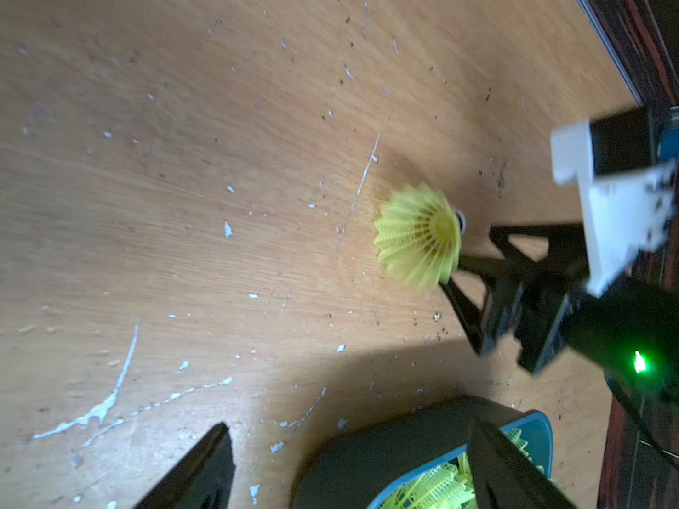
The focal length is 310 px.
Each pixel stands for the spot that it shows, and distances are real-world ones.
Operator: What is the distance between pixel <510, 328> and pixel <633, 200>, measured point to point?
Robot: 8.7 centimeters
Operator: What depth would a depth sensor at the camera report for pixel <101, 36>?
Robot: 14.2 centimeters
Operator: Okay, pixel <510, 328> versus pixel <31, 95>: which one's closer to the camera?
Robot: pixel <31, 95>
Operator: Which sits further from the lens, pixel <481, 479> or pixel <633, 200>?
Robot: pixel <633, 200>
